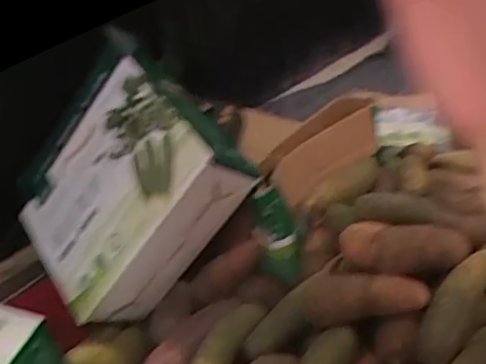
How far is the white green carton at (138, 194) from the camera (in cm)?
94.1
